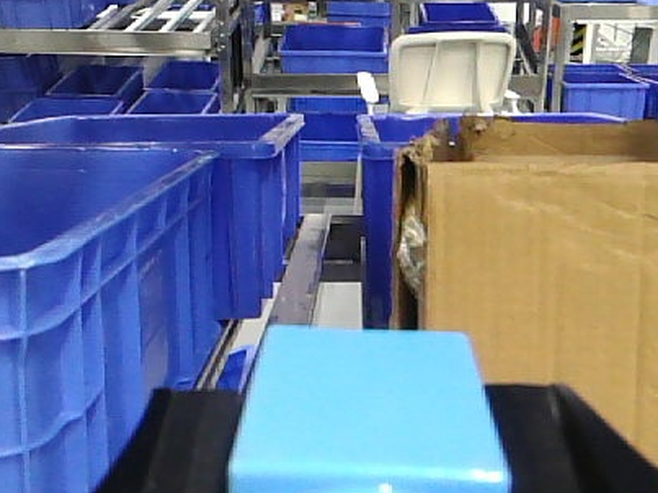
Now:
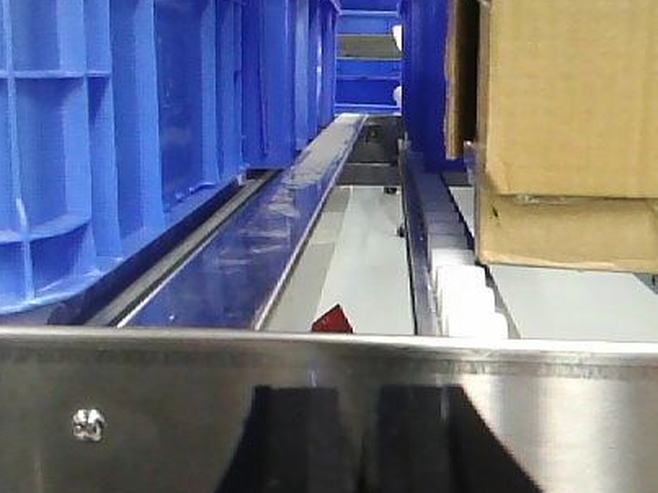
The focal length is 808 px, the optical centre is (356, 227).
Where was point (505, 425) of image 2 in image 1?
out of view
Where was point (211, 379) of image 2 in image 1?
out of view
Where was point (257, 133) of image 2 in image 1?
[226, 291]
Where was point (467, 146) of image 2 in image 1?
hidden
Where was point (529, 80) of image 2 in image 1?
hidden
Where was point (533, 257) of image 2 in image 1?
out of view
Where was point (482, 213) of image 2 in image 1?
hidden
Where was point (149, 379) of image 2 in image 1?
out of view
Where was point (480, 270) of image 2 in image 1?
out of view
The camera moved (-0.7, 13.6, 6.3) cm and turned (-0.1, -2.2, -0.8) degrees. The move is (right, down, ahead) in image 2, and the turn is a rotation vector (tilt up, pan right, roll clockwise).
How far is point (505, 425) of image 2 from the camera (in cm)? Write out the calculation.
In image 1: out of view, so can't triangulate
Estimated depth ≈ 22.5 cm
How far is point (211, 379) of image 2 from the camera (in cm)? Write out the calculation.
In image 1: out of view, so can't triangulate
Estimated depth ≈ 22.7 cm
